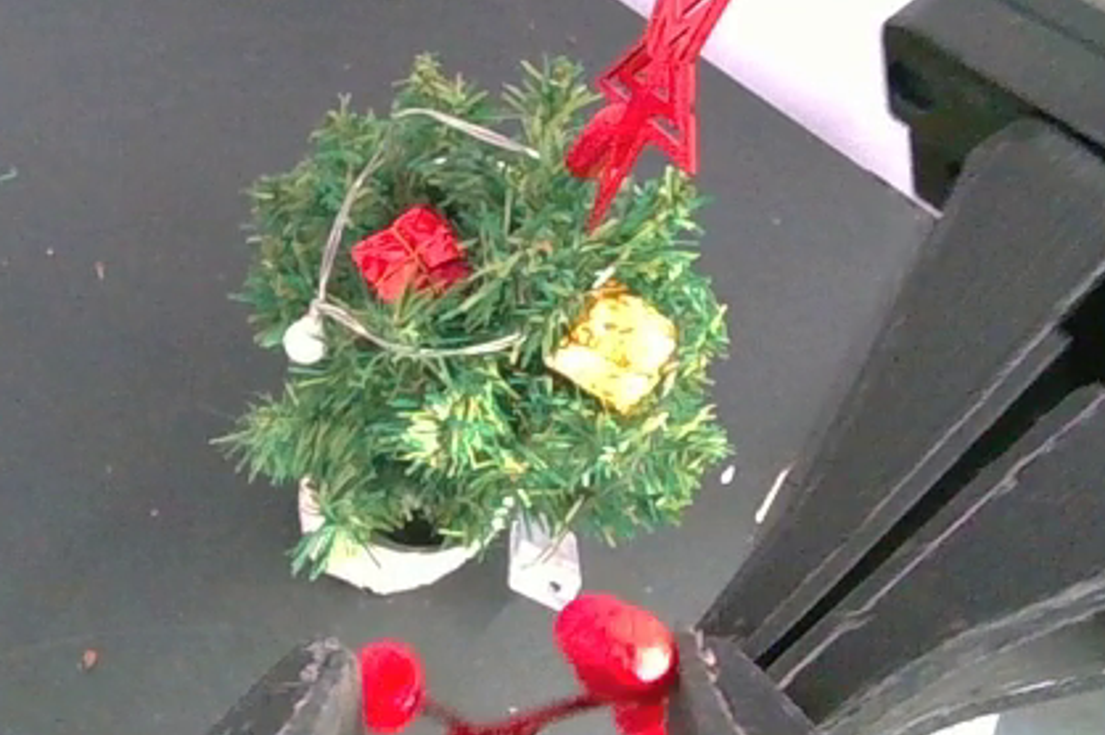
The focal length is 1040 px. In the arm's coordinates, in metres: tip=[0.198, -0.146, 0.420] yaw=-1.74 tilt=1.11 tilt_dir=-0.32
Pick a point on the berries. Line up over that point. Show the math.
Berries: pixel (617, 649)
Where the gripper would land: below the picture
Gap right in the picture ≈ 0.009 m
Gap up in the picture ≈ 0.005 m
Picture right, in the arm's axes = (cos(yaw), sin(yaw)) = (cos(-1.74), sin(-1.74)) = (-0.168, -0.986)
Picture up, in the arm's axes = (-sin(yaw), cos(yaw)) = (0.986, -0.168)
Move = gap right * picture right + gap up * picture up = 0.009 * (-0.168, -0.986) + 0.005 * (0.986, -0.168) = (0.003, -0.010) m
Goal = tip + move = (0.198, -0.146) + (0.003, -0.010) = (0.201, -0.156) m
Distance to move = sqrt(0.003^2 + (-0.010)^2) = 0.010 m
Lined up to begin with (within 0.02 m)? 0.010 < 0.02, so yes
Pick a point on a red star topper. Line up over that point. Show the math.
Red star topper: pixel (664, 62)
Where the gripper would land: below the picture
Gap right in the picture ≈ 0.058 m
Gap up in the picture ≈ 0.187 m
Picture right, in the arm's axes = (cos(yaw), sin(yaw)) = (cos(-1.74), sin(-1.74)) = (-0.168, -0.986)
Picture up, in the arm's axes = (-sin(yaw), cos(yaw)) = (0.986, -0.168)
Move = gap right * picture right + gap up * picture up = 0.058 * (-0.168, -0.986) + 0.187 * (0.986, -0.168) = (0.175, -0.089) m
Goal = tip + move = (0.198, -0.146) + (0.175, -0.089) = (0.373, -0.235) m
Distance to move = sqrt(0.175^2 + (-0.089)^2) = 0.196 m
Lined up to begin with (within 0.02 m)? 0.196 >= 0.02, so no
